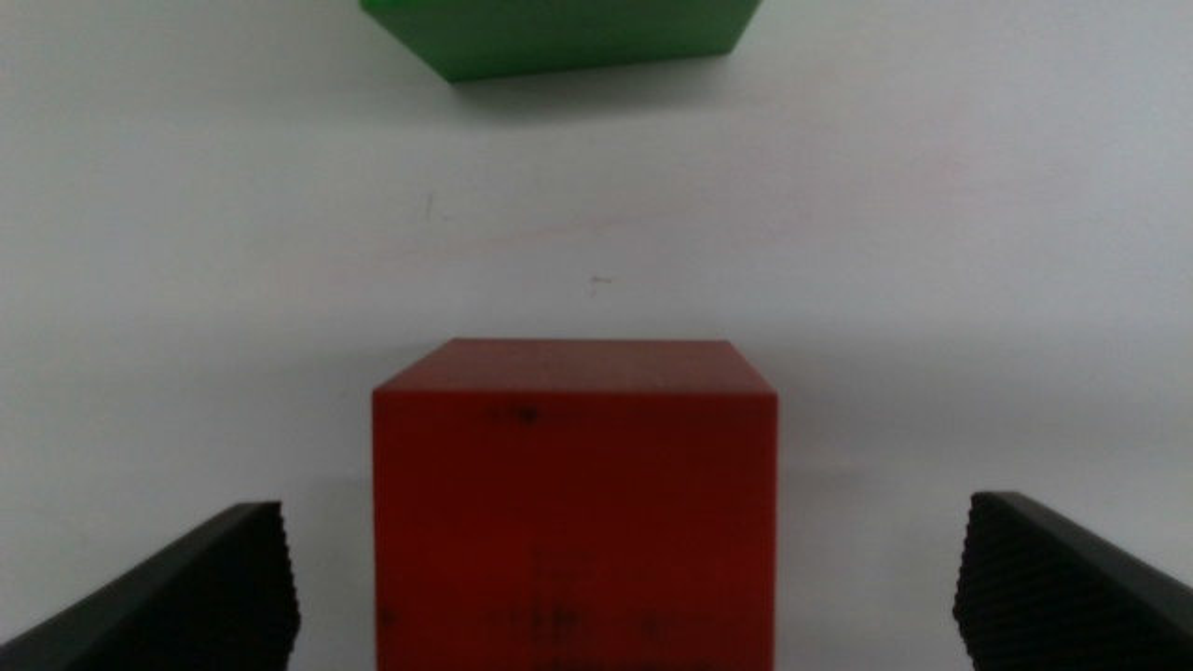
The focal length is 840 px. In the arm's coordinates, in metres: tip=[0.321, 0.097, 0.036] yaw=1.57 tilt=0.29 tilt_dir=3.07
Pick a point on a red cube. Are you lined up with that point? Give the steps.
Red cube: at (573, 504)
Where the gripper would land: (636, 567)
Error right in the image ≈ -0.009 m
Error up in the image ≈ 0.015 m
Image right, in the arm's axes = (cos(yaw), sin(yaw)) = (cos(1.57), sin(1.57)) = (0.001, 1.000)
Image up, in the arm's axes = (-sin(yaw), cos(yaw)) = (-1.000, 0.001)
Move = error right × image right + error up × image up = -0.009 × (0.001, 1.000) + 0.015 × (-1.000, 0.001) = (-0.015, -0.009) m
New position = tip + move = (0.321, 0.097) + (-0.015, -0.009) = (0.306, 0.088) m
Distance to move = √((-0.015)² + (-0.009)²) = 0.017 m
Lined up (within 0.02 m)? 0.017 < 0.02, so yes
